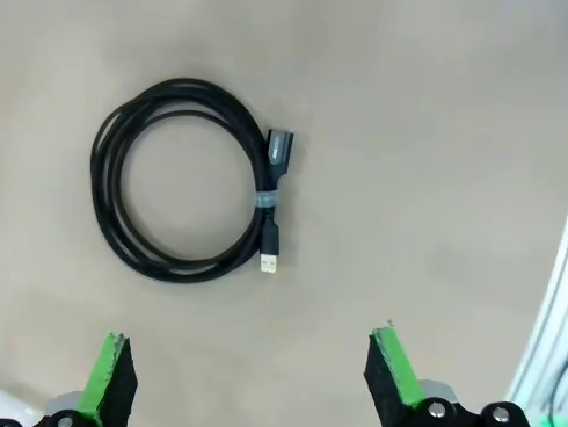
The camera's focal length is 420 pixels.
How far from the camera would you say the spot at pixel 100,134 is? Give it in inches.
Answer:
12.3
Camera-to-spot at pixel 516,6 range? Give it in inches.
Answer:
10.6
Depth estimate for the spot at pixel 432,92, please. Give it in inches.
Answer:
11.3
Check whether the distance from the camera to the spot at pixel 384,203 is below 20 inches.
Answer:
Yes.
